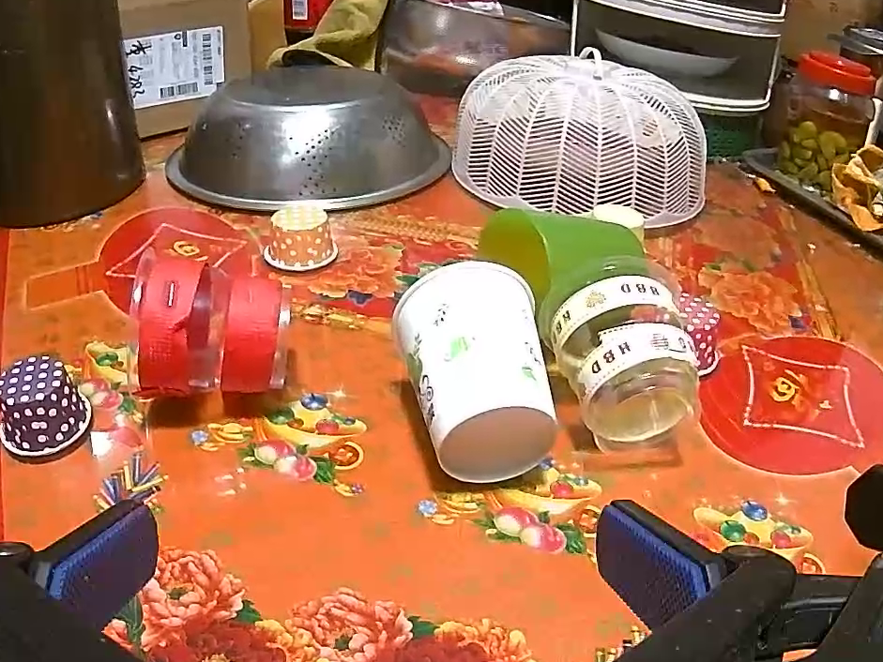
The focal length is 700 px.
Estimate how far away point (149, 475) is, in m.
0.31
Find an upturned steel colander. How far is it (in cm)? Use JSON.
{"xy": [310, 141], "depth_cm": 53.7}
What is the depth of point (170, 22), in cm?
62.1
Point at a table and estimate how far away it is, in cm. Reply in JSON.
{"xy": [844, 264], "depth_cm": 48.9}
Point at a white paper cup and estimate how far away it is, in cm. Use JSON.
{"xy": [474, 370], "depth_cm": 28.3}
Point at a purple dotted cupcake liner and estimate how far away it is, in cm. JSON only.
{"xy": [42, 404], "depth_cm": 30.3}
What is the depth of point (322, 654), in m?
0.24
